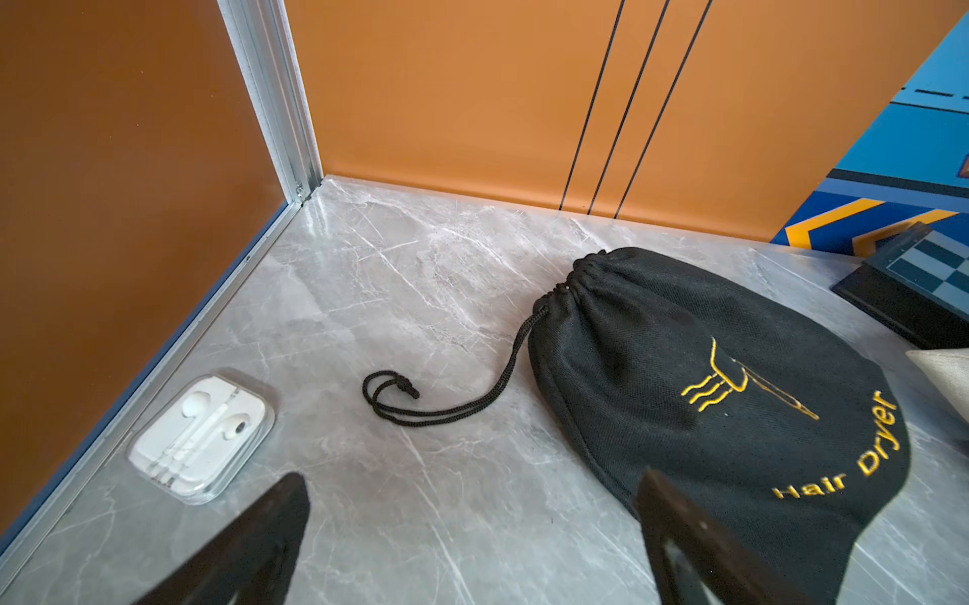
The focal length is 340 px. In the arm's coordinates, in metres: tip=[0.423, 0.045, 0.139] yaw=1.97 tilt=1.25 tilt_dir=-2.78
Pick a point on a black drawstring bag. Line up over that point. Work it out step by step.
Black drawstring bag: at (707, 392)
Spot straight below the gripper: (451, 567)
Error right in the image ≈ 0.126 m
Error up in the image ≈ 0.059 m
Image right, in the arm's axes = (cos(yaw), sin(yaw)) = (cos(1.97), sin(1.97)) = (-0.389, 0.921)
Image up, in the arm's axes = (-sin(yaw), cos(yaw)) = (-0.921, -0.389)
Move = error right * image right + error up * image up = 0.126 * (-0.389, 0.921) + 0.059 * (-0.921, -0.389) = (-0.103, 0.093) m
Target = tip + move = (0.423, 0.045) + (-0.103, 0.093) = (0.320, 0.138) m
Length of the move = sqrt((-0.103)^2 + 0.093^2) = 0.139 m
Lined up before the move (within 0.02 m)? 0.139 >= 0.02, so no
